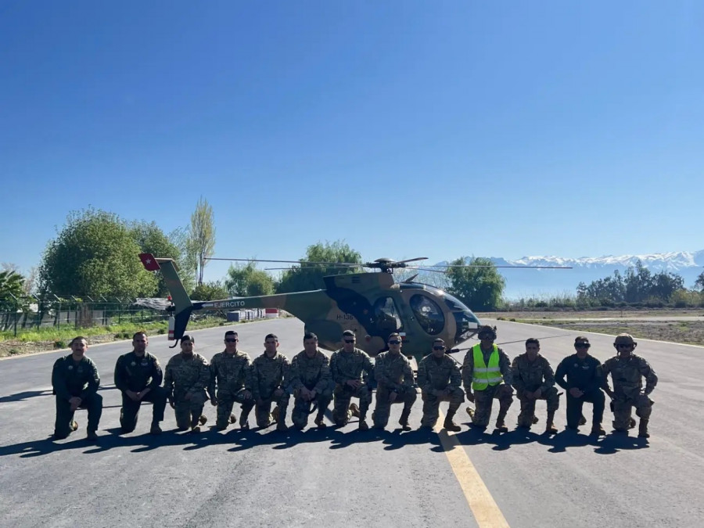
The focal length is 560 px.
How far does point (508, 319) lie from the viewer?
190 feet

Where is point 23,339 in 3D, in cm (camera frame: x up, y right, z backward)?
(-345, -1505, -2561)

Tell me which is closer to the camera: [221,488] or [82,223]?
[221,488]

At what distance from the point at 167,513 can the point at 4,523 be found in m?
1.28

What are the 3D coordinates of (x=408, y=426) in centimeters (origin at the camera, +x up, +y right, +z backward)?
(-244, 85, -838)

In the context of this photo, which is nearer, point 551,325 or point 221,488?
point 221,488

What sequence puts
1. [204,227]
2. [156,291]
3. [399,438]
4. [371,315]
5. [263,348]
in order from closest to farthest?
[399,438] < [371,315] < [263,348] < [156,291] < [204,227]

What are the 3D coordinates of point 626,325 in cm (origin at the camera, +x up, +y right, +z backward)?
(-494, 2218, -4516)

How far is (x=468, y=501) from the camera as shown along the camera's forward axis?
5.09m

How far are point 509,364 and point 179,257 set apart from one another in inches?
2538

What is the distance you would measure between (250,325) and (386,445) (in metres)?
45.7

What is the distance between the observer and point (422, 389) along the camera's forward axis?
27.7 feet

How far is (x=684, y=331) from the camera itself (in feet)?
117

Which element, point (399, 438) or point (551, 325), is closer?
point (399, 438)

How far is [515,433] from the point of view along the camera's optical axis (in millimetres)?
7961

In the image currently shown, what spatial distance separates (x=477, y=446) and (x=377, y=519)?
116 inches

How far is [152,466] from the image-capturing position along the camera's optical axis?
629 cm

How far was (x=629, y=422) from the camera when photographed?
8.07 meters

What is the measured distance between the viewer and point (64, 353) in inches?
854

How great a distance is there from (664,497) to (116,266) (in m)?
51.6

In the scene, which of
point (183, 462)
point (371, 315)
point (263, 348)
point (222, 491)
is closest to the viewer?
point (222, 491)

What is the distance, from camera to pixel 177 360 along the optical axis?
8.54 metres

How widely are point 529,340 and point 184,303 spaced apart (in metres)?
8.67
